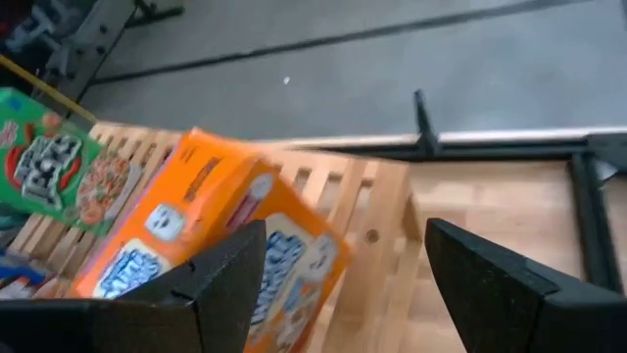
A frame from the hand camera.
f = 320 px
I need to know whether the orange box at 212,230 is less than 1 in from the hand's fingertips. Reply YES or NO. NO
